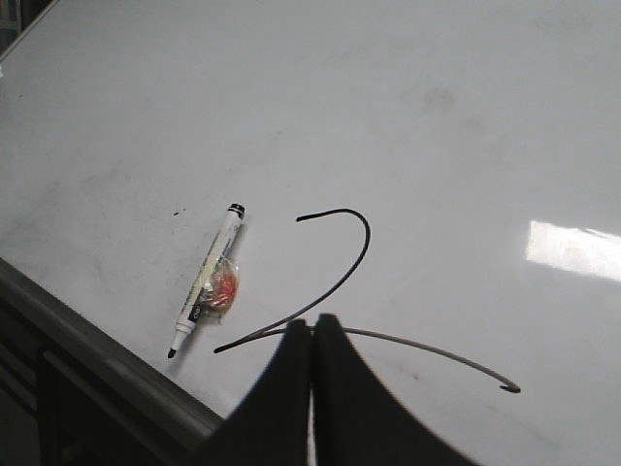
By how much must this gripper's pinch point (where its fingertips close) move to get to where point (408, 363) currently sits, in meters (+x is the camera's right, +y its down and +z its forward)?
(0.062, 0.062, 0.200)

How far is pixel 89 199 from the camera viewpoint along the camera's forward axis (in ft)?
1.756

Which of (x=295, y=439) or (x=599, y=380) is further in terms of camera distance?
(x=599, y=380)

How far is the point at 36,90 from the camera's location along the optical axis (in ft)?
2.359

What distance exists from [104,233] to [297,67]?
0.882ft

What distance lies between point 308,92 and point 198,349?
27.1 centimetres

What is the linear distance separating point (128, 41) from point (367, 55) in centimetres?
39.0

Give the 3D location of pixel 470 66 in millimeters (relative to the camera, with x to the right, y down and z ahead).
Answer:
(137, -137, 420)

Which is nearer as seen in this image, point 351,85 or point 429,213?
point 429,213

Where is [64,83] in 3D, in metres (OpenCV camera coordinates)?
(-0.363, -0.203, 0.695)

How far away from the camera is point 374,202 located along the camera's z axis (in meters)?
0.390

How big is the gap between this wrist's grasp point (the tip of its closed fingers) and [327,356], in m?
0.026

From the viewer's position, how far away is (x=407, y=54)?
45.8 cm

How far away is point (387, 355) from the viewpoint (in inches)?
12.81

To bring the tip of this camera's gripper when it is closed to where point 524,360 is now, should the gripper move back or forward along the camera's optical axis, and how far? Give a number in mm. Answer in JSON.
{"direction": "forward", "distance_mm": 175}

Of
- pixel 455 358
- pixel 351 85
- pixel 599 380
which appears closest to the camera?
pixel 599 380

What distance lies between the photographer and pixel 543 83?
1.254 ft

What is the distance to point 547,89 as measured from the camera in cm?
37.7

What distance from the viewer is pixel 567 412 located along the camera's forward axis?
0.890 ft

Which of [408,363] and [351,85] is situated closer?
[408,363]

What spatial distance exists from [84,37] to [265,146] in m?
0.463

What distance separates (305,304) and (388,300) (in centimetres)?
6.7

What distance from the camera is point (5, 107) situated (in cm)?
73.2

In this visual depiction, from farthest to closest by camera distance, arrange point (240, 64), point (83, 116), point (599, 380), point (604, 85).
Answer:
point (83, 116)
point (240, 64)
point (604, 85)
point (599, 380)

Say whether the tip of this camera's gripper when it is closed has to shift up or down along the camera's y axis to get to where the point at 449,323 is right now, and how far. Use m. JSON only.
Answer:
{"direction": "down", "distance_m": 0.036}

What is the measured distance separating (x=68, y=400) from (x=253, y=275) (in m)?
0.349

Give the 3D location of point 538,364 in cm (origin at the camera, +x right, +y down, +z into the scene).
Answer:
(13.5, 8.5, 28.8)
